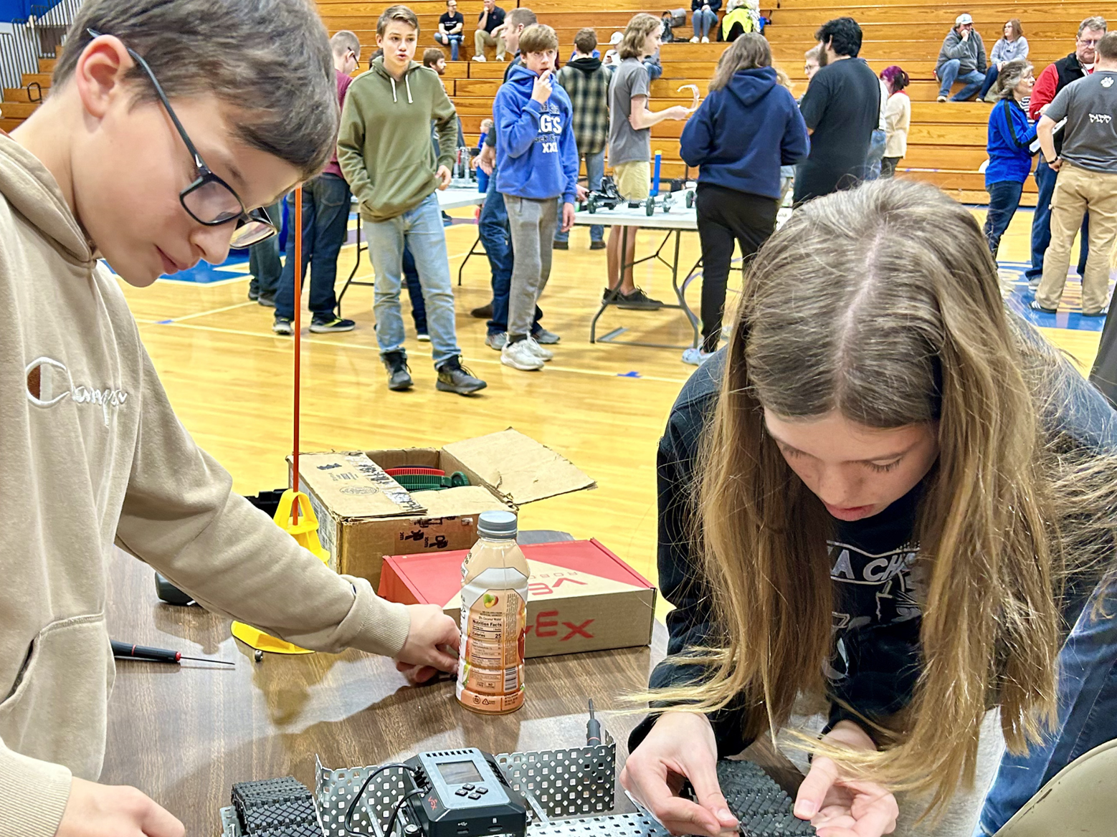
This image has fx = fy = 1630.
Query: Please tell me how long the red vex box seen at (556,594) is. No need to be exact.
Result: 0.3 m
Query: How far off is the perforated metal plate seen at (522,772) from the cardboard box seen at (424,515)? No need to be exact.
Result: 0.5 m
